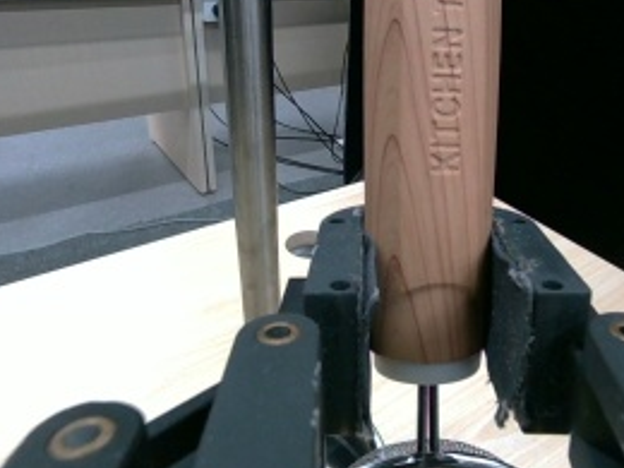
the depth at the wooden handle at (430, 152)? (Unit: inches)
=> Maybe 3.4 in.
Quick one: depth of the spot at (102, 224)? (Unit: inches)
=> About 72.2 in.
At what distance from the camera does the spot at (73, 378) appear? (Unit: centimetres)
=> Looks like 40.4 cm.
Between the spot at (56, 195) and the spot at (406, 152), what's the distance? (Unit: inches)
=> It's about 82.7 in.
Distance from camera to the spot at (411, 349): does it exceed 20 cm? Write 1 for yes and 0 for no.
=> 0
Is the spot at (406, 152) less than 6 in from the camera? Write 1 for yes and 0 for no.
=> 1
